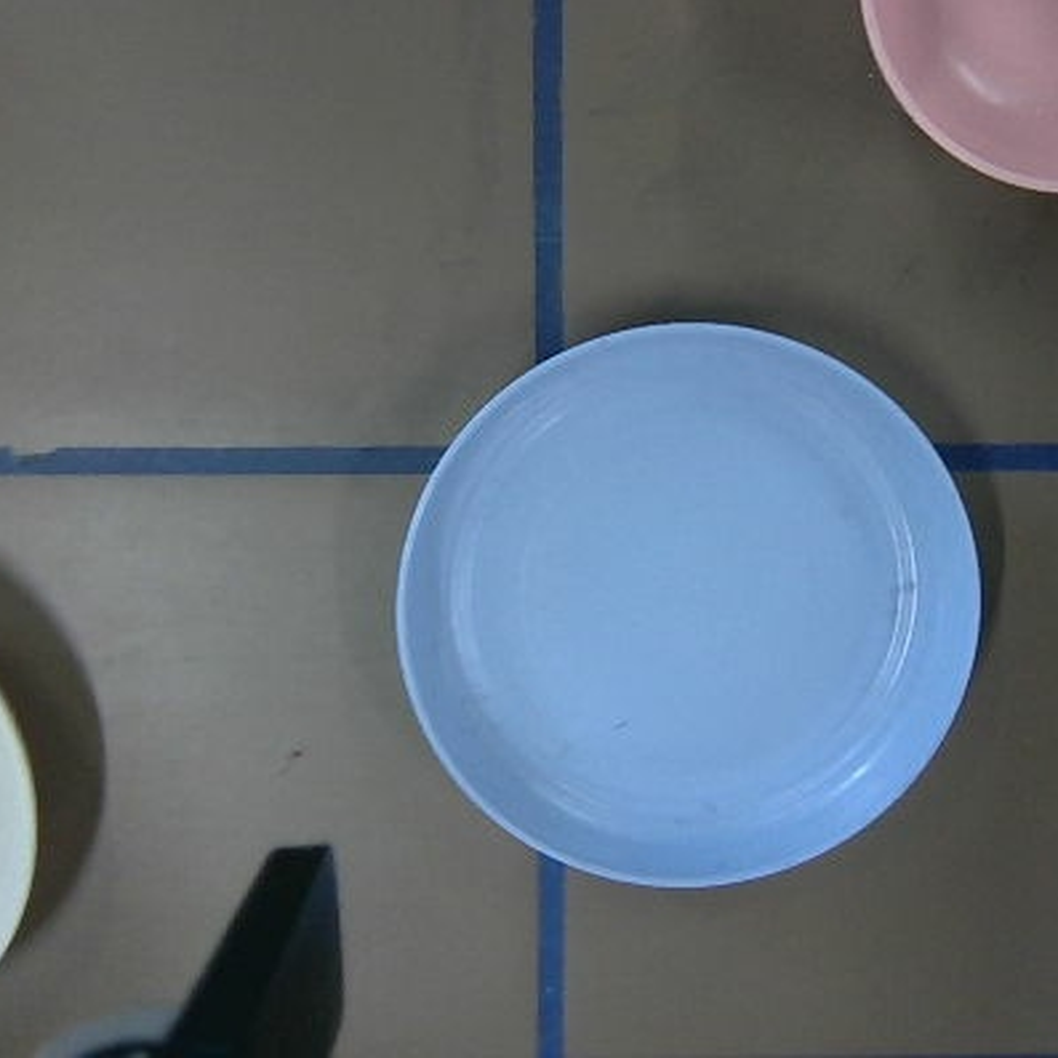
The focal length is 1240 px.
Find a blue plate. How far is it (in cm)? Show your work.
Pixel: (691, 579)
Opposite edges: (428, 735), (947, 475)
Apparent span = √((947 − 428)² + (735 − 475)²) = 580 px
Actual span ≈ 20.2 cm
Distance = focal length × actual span / apparent span = 1240 × 20.2 / 580 = 43.2 cm
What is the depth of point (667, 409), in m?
0.43
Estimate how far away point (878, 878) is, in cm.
46.8
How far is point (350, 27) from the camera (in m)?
0.42
